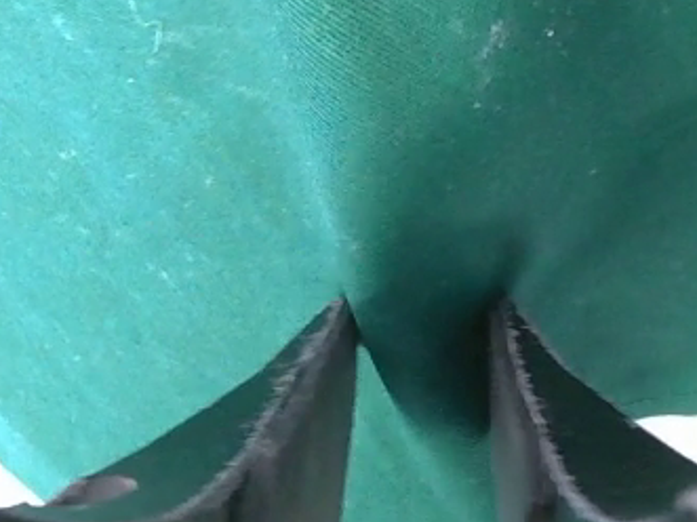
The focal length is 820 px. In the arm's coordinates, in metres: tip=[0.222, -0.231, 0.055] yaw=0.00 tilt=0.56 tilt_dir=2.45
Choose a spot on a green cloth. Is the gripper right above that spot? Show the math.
Green cloth: pixel (679, 7)
Going straight down, the gripper lands at: (425, 312)
Gap right in the picture ≈ 0.035 m
Gap up in the picture ≈ 0.057 m
Picture right, in the arm's axes = (cos(yaw), sin(yaw)) = (cos(0.00), sin(0.00)) = (1.000, 0.000)
Picture up, in the arm's axes = (-sin(yaw), cos(yaw)) = (0.000, 1.000)
Move = gap right × picture right + gap up × picture up = 0.035 × (1.000, 0.000) + 0.057 × (0.000, 1.000) = (0.035, 0.057) m
Goal = tip + move = (0.222, -0.231) + (0.035, 0.057) = (0.257, -0.174) m
Distance to move = √(0.035² + 0.057²) = 0.067 m
Lined up (within 0.02 m)? 0.067 ≥ 0.02, so no
